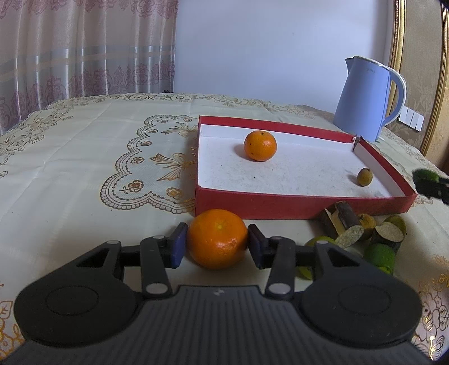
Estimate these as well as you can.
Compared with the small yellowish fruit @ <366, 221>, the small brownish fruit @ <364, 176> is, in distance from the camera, farther.
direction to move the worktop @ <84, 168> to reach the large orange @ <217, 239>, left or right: right
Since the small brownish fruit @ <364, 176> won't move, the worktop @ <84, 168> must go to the right in the image to meet it.
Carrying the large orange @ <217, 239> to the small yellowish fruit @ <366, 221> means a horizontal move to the right in the frame.
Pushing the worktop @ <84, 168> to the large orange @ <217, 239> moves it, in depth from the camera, closer
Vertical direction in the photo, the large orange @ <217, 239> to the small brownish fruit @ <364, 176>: up.
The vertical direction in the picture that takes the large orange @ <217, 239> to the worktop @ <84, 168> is up.
